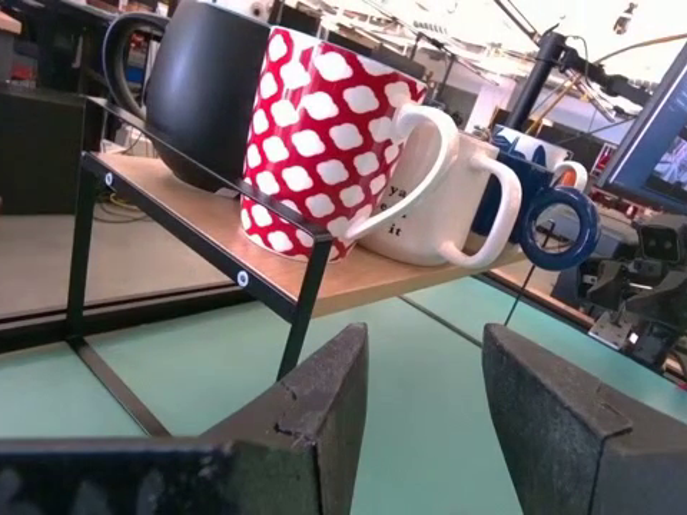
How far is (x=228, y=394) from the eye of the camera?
0.361 meters

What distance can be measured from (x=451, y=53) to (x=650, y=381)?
3.800m

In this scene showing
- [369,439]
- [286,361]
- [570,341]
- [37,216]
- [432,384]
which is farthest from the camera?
[37,216]

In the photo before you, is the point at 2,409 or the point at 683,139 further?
the point at 683,139

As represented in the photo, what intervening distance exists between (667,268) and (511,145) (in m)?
0.236

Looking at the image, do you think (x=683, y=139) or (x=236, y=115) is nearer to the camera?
(x=236, y=115)

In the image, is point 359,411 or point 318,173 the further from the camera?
point 318,173

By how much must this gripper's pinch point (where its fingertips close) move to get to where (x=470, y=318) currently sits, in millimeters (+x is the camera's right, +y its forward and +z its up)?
(160, 534, -66)

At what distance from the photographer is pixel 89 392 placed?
0.322 meters

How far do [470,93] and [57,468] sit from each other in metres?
4.306

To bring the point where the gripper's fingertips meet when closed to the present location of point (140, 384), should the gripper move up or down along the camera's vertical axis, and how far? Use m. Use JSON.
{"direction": "down", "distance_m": 0.071}

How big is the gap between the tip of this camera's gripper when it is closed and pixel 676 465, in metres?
0.067

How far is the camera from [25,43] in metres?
2.479

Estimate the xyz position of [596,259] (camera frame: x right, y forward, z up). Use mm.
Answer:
(310, 542, -3)

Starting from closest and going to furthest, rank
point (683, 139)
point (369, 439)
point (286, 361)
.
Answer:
point (286, 361), point (369, 439), point (683, 139)

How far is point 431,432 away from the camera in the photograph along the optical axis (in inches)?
15.31

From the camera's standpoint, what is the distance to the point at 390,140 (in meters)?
0.227

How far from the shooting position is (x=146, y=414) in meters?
0.317

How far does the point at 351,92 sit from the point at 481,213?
191 millimetres

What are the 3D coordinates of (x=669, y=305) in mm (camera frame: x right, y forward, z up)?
(345, 459, -51)

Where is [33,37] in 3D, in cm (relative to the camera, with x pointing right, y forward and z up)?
(-155.9, 248.4, 111.1)

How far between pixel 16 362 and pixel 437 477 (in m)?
0.306

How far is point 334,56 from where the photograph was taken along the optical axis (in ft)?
0.664

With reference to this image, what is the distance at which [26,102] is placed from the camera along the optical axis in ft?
6.077

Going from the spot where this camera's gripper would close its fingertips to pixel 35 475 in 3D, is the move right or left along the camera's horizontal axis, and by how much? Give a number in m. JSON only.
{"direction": "left", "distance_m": 0.044}

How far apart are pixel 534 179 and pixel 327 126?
0.743 ft

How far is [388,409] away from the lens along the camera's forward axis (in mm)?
402
